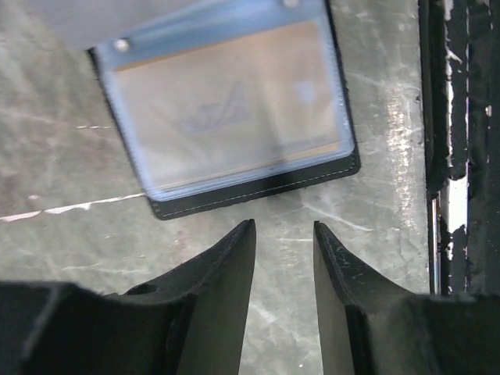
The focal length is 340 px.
Query: Any idea how wide the gold card @ (230, 103) is? Measure in mm. Roughly is fine.
Result: 53 mm
Query: Not the pixel distance, the real one: how far is the card holder @ (221, 77) from the gold card @ (230, 103)? Measure in mm. Roughly is fine.
Result: 11 mm
Query: Estimate depth: the card holder @ (221, 77). Measure in mm. Roughly is fine.
Result: 139 mm
Query: Figure out the length of the gold card @ (230, 103). Measure in mm. Roughly is fine.
Result: 87 mm
Query: Estimate the camera's range to the gold card @ (230, 103). Measure in mm. Roughly is fine.
Result: 142 mm
